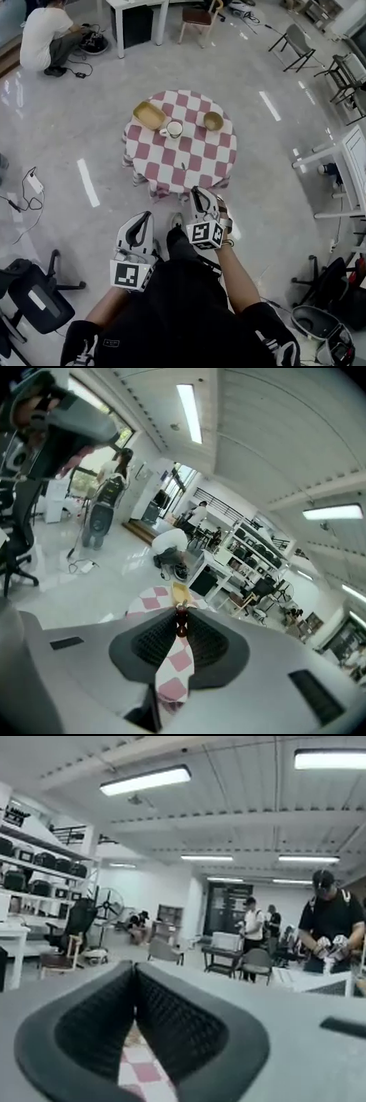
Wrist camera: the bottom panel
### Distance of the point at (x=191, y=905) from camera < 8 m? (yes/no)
yes

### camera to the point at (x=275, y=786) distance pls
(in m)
roughly 2.330 m

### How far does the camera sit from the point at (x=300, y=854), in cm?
roughly 472.2 cm

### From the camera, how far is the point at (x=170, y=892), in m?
roughly 5.662 m

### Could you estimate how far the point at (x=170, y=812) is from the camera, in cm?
roughly 336.9 cm

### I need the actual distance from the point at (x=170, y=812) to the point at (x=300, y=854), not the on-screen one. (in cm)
roughly 336.1 cm

